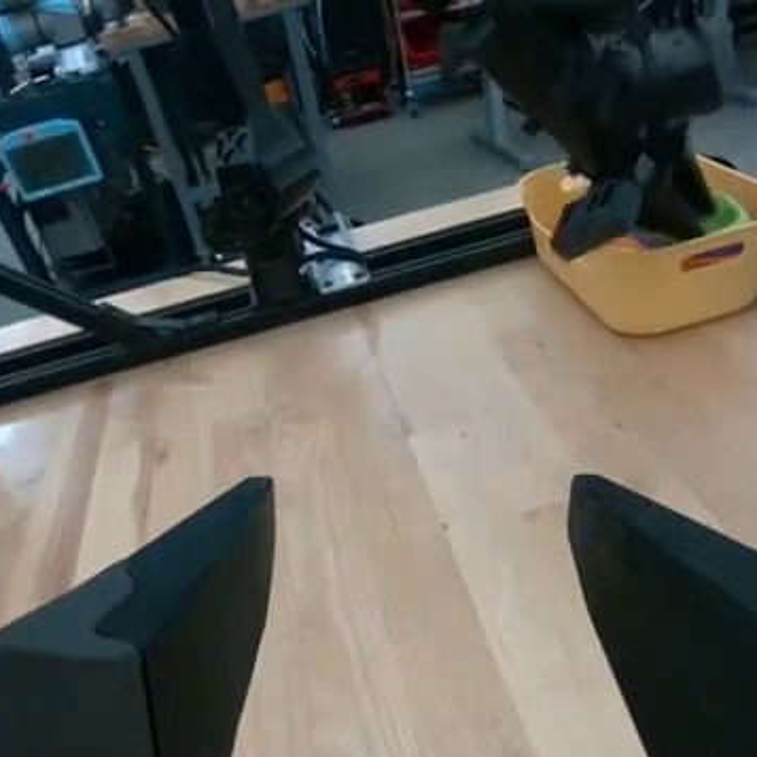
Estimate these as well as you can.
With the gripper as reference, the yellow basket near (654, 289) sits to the right.
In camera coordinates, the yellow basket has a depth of 19.0 inches.
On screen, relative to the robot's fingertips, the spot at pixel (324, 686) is lower.
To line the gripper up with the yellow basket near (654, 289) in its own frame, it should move 7.9 inches to the right and 1.9 inches down.
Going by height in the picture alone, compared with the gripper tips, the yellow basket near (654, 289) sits higher.
